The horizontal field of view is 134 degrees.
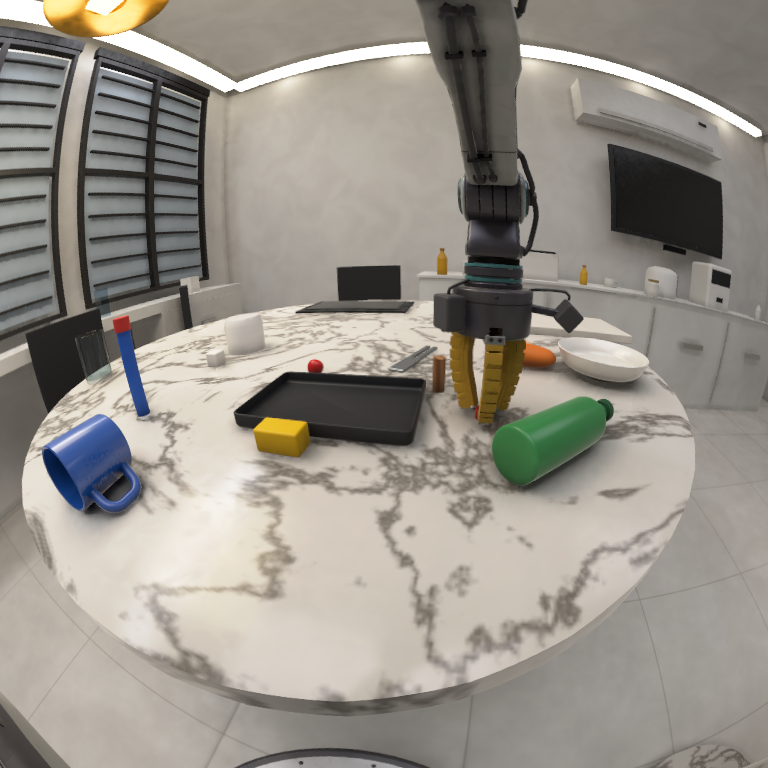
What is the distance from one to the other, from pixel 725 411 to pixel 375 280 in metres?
3.29

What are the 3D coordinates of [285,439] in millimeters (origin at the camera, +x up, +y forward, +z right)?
(-55, 311, -97)

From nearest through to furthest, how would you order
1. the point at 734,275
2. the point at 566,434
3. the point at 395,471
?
the point at 566,434 → the point at 395,471 → the point at 734,275

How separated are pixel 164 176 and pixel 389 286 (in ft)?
6.54

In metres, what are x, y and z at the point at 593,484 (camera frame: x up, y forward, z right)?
(-0.094, 0.254, 0.195)

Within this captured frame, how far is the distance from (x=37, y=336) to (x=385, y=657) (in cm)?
172.7

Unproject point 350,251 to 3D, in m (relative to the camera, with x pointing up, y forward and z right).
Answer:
(1.182, 2.762, -0.299)

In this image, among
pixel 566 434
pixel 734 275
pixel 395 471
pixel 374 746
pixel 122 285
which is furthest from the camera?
pixel 734 275

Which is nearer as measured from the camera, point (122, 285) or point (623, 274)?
point (122, 285)

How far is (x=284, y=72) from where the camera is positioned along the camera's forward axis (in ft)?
6.66

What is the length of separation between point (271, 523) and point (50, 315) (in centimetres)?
228.8

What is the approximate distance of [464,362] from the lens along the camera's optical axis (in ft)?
1.23

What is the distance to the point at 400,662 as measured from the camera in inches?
5.17

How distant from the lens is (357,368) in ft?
1.85

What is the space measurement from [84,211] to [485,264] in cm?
239.3

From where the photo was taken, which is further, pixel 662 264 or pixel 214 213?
pixel 214 213

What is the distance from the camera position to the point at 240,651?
130mm

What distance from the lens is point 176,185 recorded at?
1.97m

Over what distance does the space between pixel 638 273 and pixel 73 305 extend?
4432mm

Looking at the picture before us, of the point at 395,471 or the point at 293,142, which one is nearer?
the point at 395,471

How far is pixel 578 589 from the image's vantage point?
15.9 centimetres

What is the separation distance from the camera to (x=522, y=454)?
0.25m

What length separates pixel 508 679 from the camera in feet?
0.47
